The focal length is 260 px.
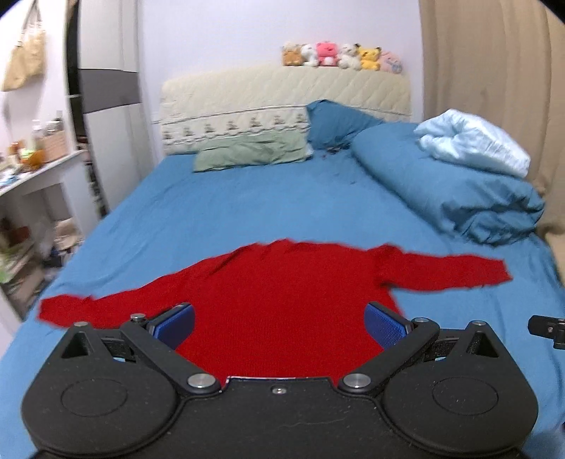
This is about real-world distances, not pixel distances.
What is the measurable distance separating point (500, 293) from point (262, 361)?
540 mm

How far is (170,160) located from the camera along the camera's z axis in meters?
1.467

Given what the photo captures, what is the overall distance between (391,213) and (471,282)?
36.2 centimetres

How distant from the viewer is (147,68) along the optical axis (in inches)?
57.98

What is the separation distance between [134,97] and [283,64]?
1.088 metres

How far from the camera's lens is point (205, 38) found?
55.56 inches

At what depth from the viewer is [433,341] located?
81 mm

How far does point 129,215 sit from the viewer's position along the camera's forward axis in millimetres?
859

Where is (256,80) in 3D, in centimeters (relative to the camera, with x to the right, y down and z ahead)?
(-16.6, -108.5, 146.2)

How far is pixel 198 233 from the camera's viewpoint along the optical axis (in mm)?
748

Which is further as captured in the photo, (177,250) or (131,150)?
(131,150)

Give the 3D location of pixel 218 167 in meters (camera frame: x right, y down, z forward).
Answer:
(-0.338, -0.409, 1.303)

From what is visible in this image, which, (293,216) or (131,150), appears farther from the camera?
(131,150)

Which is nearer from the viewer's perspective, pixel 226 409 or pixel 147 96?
pixel 226 409

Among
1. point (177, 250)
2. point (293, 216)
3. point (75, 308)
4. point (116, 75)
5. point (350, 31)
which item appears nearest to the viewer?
point (75, 308)

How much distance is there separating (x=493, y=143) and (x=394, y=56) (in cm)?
141.2

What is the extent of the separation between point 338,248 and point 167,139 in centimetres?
150.8

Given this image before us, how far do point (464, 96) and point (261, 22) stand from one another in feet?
4.801

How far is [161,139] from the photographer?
5.558 feet

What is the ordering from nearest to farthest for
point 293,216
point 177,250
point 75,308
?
point 75,308 < point 177,250 < point 293,216

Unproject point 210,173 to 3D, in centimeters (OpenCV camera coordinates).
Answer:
(-35.9, -36.1, 124.9)

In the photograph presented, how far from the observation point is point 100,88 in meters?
1.031

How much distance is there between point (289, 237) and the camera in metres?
0.699
